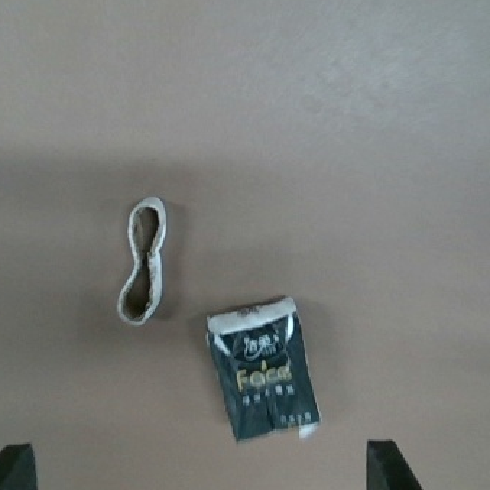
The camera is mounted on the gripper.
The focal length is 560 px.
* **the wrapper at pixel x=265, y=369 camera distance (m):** 0.305
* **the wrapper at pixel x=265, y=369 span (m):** 0.074
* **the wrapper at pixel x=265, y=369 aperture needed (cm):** 4.9
